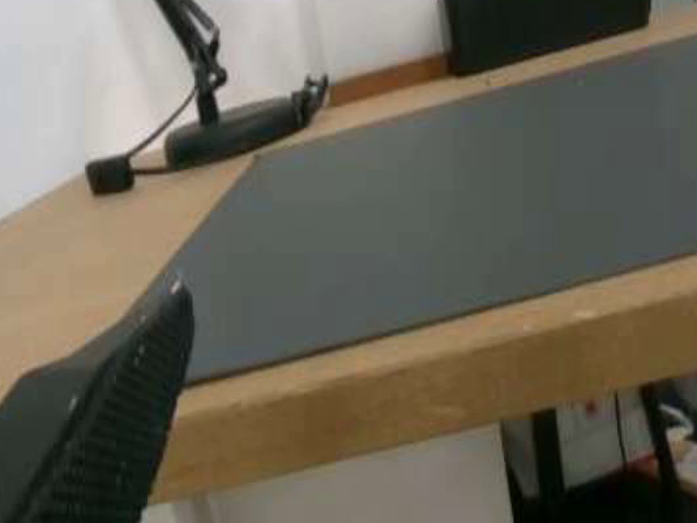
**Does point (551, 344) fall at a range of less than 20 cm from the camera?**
no

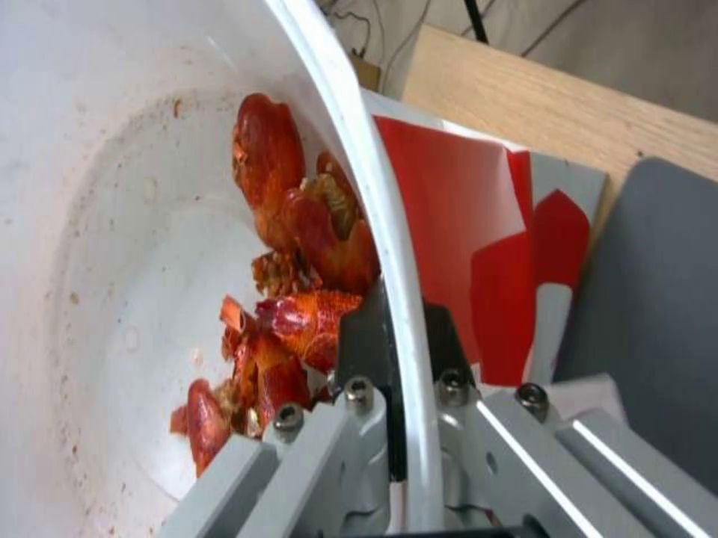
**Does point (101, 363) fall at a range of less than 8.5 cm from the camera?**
no

